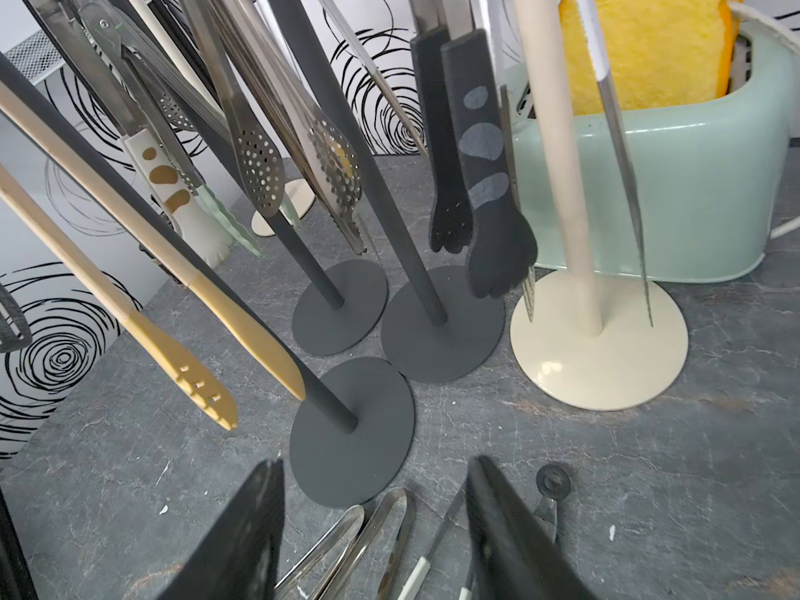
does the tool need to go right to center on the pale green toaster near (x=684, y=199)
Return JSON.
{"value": true}
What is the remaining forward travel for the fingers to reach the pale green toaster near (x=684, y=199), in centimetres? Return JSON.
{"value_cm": 21.6}
